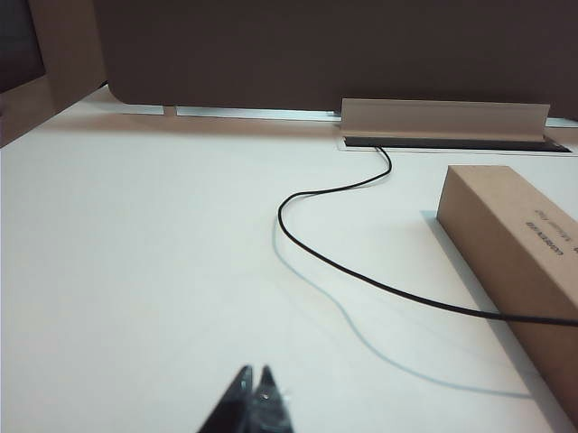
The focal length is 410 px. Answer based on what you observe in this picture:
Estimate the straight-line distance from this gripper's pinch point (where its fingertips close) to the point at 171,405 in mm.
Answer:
191

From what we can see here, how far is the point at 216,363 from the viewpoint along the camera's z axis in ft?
0.93

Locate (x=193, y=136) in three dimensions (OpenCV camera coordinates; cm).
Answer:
(-17.4, -13.7, 69.3)

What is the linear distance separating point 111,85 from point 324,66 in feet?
1.30

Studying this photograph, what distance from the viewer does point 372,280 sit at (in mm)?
360

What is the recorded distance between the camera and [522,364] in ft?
0.96

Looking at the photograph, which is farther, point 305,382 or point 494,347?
point 494,347

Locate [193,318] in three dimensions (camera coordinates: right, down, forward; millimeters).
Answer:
(-80, 79, 321)

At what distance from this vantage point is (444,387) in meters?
0.27

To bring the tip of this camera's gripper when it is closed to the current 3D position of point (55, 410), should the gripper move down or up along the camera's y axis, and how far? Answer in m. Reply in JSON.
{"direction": "down", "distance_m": 0.080}

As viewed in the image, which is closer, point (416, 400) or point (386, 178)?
point (416, 400)

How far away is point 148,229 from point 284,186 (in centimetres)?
18.2

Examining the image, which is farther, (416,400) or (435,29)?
(435,29)

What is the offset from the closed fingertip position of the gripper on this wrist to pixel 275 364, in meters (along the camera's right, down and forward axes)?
(-0.006, 0.064, 0.190)

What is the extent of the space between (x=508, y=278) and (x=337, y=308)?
0.14 meters

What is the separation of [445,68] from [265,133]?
34.3cm

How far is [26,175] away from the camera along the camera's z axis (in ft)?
1.76

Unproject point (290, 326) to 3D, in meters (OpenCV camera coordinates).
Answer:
(-0.005, 0.084, 0.316)

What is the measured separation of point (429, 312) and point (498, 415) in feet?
0.31

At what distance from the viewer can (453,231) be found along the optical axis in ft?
1.41

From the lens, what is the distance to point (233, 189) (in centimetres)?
52.2

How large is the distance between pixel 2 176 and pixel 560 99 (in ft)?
3.04

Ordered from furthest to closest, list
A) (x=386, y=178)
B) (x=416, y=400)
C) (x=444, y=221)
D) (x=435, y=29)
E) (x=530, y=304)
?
(x=435, y=29) → (x=386, y=178) → (x=444, y=221) → (x=530, y=304) → (x=416, y=400)

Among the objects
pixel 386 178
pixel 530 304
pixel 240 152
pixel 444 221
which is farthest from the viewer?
pixel 240 152

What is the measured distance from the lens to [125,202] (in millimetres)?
483

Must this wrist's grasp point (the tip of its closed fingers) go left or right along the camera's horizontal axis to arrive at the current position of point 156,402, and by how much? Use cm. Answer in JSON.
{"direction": "left", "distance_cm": 7.8}

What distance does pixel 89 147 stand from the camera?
0.63 metres
